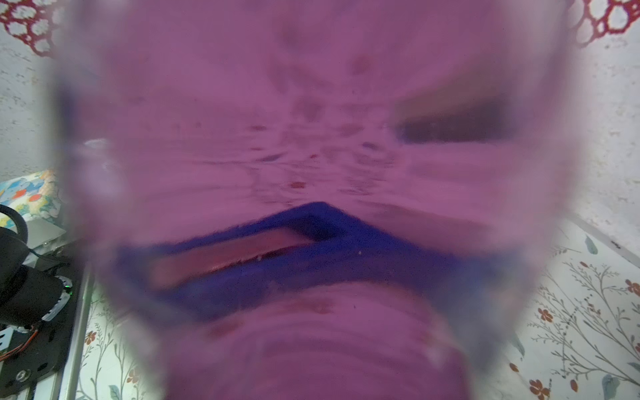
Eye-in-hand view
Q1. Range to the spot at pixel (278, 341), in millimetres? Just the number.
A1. 190

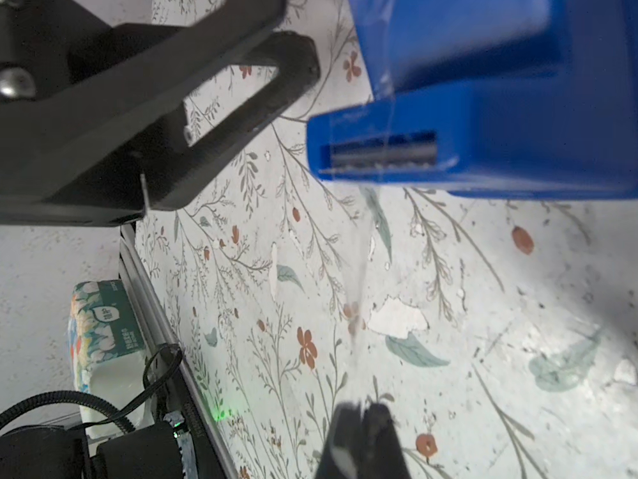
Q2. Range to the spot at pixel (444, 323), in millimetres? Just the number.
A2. 152

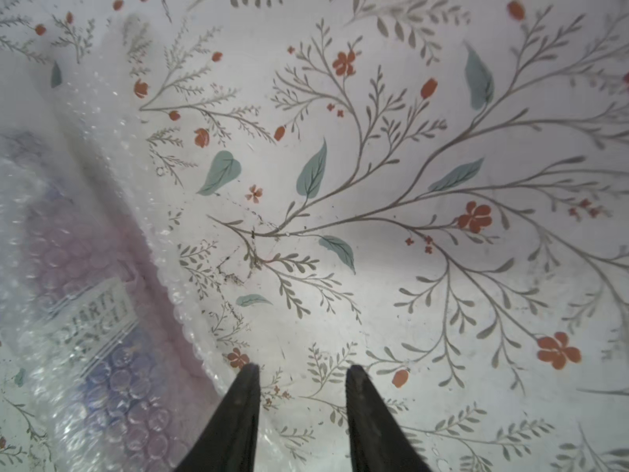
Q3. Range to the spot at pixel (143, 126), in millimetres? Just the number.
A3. 174

